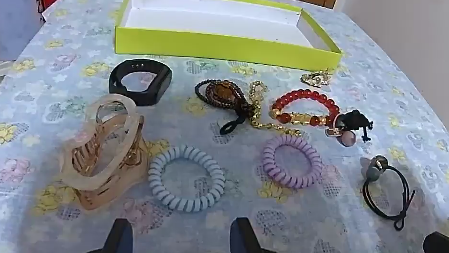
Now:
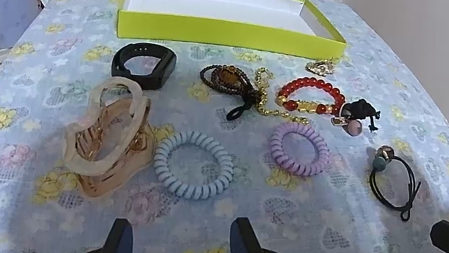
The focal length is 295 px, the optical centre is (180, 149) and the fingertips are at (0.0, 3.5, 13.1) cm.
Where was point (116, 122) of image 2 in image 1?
[113, 137]
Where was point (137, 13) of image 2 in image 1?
[134, 29]
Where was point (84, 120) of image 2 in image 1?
[80, 137]
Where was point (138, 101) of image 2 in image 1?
[132, 118]
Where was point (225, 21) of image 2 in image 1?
[222, 35]
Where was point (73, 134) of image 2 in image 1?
[70, 151]
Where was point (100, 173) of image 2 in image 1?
[95, 187]
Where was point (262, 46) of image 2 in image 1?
[257, 59]
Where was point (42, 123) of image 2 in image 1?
[41, 138]
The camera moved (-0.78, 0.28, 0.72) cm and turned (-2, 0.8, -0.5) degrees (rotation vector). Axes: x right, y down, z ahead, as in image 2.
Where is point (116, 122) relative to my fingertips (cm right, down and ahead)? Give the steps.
Match in image 1: (113, 137)
Lens distortion: small
Without the rotation = (113, 137) rotated by (2, -0.8, 0.5) degrees = (109, 126)
Disparity in x = 109 − 116 = -7 px, too small to triangulate
Estimated depth ≈ 22.3 cm
Right of the camera = (x − centre x) × depth ÷ focal length = (116 − 180) × 22.3 ÷ 295 = -4.8 cm
Down from the camera = (y − centre y) × depth ÷ focal length = (122 − 149) × 22.3 ÷ 295 = -2.0 cm
From the fingertips = (right, down, depth) − fingertips = (-4.8, -2.0, 22.3) − (0.0, 3.5, 13.1) = (-4.8, -5.5, 9.2) cm
Between the fingers? no
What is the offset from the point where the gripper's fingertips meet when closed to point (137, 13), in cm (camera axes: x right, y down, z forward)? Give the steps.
Match in image 1: (134, 29)
Lens distortion: too large to triangulate
Estimated depth ≈ 28.7 cm
Right of the camera ≈ -4.5 cm
Down from the camera ≈ -14.4 cm
From the fingertips = (right, down, depth) − fingertips = (-4.5, -14.4, 28.7) − (0.0, 3.5, 13.1) = (-4.5, -17.9, 15.6) cm
Between the fingers? no
